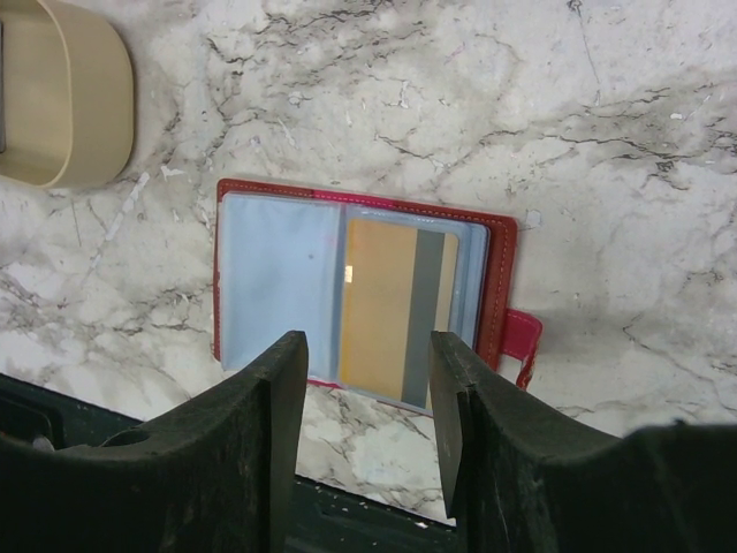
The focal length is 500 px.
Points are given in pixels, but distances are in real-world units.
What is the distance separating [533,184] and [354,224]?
3.24 inches

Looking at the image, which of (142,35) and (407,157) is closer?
(407,157)

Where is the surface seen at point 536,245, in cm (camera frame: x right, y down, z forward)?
(7.2, -1.3, 21.0)

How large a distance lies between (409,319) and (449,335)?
9.6 cm

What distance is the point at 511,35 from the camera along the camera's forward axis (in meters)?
0.198

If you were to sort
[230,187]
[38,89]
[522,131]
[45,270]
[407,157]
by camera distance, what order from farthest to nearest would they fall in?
1. [45,270]
2. [38,89]
3. [230,187]
4. [407,157]
5. [522,131]

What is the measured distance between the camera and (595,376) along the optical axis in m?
0.209

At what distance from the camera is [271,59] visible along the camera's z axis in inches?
9.92

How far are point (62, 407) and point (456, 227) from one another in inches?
14.28

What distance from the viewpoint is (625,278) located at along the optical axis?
196mm

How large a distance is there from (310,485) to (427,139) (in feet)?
0.692

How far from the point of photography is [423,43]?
0.215 meters

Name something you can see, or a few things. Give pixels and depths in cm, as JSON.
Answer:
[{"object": "card holder", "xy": [274, 265], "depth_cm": 25.5}]

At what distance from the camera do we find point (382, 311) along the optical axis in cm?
23.7

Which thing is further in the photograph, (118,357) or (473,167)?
(118,357)

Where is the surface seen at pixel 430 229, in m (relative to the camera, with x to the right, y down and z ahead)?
(0.027, -0.020, 0.218)

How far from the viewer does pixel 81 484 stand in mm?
45

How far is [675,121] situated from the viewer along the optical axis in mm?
178
